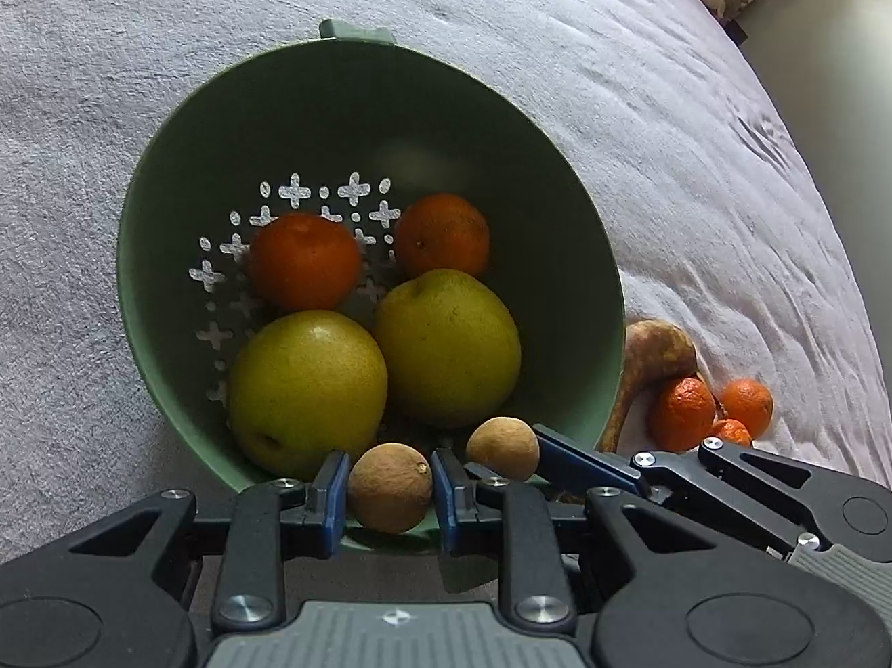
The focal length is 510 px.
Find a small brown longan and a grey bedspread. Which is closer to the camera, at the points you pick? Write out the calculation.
Small brown longan: at (390, 487), depth ~ 13.0 cm
Grey bedspread: at (19, 161), depth ~ 18.8 cm
Comparison: 13.0 < 18.8
Closer to the camera: small brown longan
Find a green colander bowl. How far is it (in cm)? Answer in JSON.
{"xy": [556, 215], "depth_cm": 21.9}
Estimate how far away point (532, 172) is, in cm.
21.7
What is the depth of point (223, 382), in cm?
19.6
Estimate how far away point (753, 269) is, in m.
0.41
